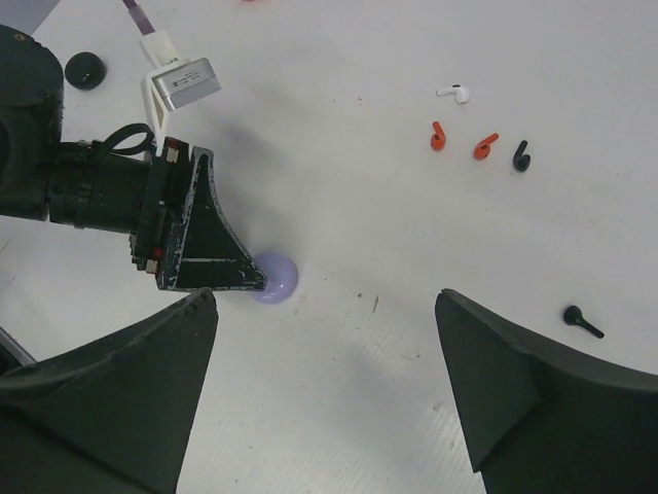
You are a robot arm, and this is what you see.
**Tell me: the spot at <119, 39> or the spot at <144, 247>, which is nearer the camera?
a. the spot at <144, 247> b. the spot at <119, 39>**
a. the spot at <144, 247>

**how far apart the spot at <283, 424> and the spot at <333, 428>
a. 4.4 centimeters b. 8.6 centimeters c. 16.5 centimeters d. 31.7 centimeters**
a. 4.4 centimeters

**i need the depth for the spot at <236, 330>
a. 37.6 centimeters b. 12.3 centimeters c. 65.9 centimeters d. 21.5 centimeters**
a. 37.6 centimeters

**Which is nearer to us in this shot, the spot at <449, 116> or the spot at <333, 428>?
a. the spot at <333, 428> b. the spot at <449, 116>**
a. the spot at <333, 428>

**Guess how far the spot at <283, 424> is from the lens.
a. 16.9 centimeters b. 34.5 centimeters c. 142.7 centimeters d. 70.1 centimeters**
b. 34.5 centimeters

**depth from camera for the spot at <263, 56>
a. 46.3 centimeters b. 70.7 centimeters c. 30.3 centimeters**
a. 46.3 centimeters

